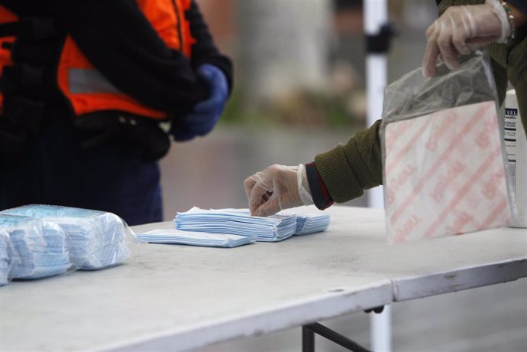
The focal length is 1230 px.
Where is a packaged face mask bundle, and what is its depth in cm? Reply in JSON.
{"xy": [444, 154], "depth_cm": 168.9}
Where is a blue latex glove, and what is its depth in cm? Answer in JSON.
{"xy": [205, 107], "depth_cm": 256.4}
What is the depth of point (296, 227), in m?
2.00
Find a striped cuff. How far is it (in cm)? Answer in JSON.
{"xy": [318, 187], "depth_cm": 196.6}
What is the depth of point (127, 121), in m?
2.42
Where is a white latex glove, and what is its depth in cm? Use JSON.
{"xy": [277, 190], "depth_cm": 200.4}
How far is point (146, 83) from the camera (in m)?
2.40
